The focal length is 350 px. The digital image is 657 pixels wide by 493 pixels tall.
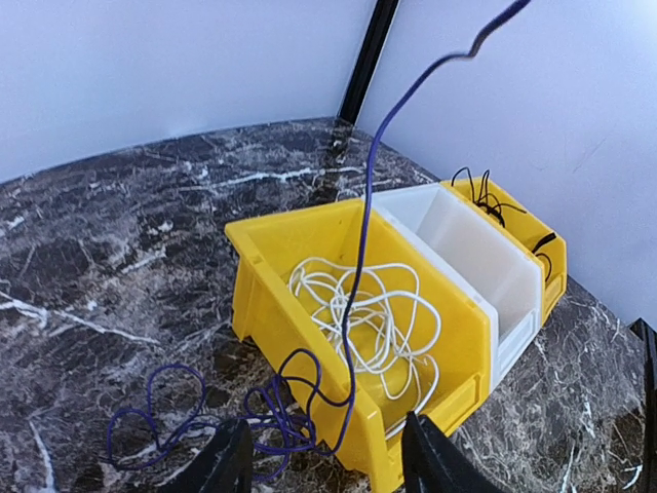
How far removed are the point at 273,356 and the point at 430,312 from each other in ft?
0.37

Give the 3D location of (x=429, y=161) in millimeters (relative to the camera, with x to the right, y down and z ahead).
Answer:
(217, -171, 663)

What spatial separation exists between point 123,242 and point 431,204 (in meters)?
0.30

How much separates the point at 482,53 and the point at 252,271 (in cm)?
58.0

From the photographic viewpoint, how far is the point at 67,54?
11.24 inches

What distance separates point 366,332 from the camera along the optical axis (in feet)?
0.89

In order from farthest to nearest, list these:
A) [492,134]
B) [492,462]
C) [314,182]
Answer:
[492,134] → [314,182] → [492,462]

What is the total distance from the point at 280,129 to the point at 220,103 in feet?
0.35

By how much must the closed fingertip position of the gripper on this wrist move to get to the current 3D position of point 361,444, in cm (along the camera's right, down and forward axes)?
(1.9, 4.5, 6.5)

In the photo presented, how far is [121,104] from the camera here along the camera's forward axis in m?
0.38

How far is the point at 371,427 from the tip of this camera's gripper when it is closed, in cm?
6.2

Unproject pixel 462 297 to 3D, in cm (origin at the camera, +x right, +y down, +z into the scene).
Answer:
(9.6, 3.3, 22.3)

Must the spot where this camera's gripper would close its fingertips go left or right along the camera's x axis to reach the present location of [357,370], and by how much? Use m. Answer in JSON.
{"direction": "right", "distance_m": 0.025}

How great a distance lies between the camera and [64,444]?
0.14 metres

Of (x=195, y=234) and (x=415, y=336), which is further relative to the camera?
(x=195, y=234)

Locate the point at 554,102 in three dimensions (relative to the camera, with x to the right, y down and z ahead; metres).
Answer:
(0.390, -0.242, 0.460)

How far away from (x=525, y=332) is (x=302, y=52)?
53.9cm

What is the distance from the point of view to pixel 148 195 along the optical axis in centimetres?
33.4

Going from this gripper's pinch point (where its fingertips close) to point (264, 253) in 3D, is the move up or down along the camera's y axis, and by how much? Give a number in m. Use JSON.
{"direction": "up", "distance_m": 0.051}

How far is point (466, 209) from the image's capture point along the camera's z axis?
1.075ft

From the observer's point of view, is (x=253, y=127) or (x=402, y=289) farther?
(x=253, y=127)

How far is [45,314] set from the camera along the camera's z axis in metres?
0.20

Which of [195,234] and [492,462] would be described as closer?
[492,462]

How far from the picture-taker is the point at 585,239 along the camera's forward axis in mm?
491

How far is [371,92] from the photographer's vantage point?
2.296 feet

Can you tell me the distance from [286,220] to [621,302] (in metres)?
0.62

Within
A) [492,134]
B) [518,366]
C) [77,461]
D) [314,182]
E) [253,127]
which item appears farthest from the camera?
[492,134]
